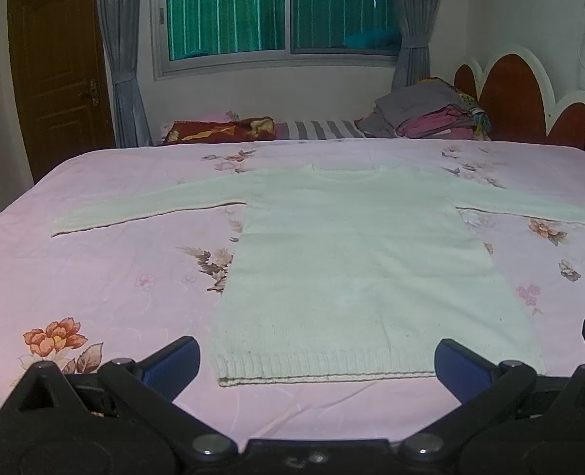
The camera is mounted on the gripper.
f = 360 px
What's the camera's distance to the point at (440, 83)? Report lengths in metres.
Its depth is about 1.89 meters.
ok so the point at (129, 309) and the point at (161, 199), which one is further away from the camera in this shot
the point at (161, 199)
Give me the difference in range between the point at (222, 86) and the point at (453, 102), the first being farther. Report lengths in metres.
About 0.48 meters further away.
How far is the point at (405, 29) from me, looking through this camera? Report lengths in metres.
Looks like 1.93 meters.
